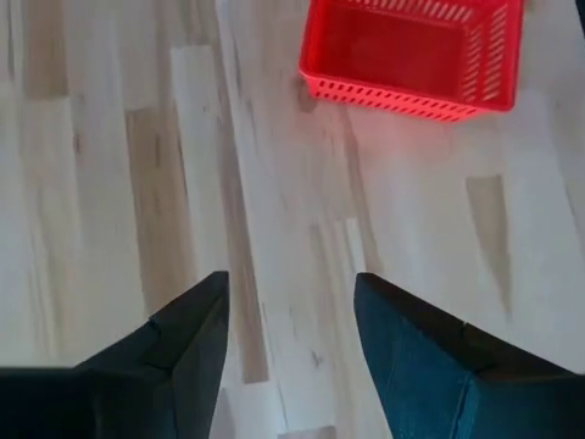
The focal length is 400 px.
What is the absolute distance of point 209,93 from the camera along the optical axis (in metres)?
0.33

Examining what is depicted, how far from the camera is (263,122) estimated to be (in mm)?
326

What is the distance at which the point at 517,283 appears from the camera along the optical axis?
32.9cm

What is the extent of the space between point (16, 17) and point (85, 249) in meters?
0.21

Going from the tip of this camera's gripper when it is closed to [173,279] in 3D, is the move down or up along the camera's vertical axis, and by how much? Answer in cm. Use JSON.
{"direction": "down", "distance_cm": 2.7}

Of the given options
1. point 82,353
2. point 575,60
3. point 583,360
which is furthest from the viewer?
point 575,60

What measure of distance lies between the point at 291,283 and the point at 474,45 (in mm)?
248

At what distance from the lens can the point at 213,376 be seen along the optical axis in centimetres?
8.4

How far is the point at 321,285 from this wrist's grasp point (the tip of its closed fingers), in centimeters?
20.7

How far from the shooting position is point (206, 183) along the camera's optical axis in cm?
31.5

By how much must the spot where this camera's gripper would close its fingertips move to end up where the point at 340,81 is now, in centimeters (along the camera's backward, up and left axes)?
(-16.5, 11.5, -3.1)

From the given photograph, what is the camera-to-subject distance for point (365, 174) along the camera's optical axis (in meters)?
0.33

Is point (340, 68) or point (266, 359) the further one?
point (340, 68)

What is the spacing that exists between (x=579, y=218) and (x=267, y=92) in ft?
0.91

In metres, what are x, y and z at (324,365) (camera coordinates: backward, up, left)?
(-0.306, -0.113, -0.024)

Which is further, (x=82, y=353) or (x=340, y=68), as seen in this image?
(x=340, y=68)

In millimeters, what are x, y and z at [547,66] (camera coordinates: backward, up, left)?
(-355, 132, -219)

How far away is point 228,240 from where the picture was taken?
0.31 m

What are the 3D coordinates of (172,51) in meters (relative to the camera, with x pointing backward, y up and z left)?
(-0.329, 0.142, 0.102)

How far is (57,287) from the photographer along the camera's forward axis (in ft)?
0.96

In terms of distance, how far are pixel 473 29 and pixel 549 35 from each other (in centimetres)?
7.1

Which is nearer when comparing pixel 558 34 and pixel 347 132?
pixel 347 132

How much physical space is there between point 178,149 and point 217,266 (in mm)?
101

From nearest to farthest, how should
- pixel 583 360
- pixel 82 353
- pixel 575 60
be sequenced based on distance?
pixel 82 353 → pixel 583 360 → pixel 575 60

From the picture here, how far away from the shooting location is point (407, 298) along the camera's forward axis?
3.56 inches

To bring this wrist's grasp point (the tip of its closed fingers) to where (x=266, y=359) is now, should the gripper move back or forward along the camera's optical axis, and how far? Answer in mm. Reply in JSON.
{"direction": "forward", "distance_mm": 193}
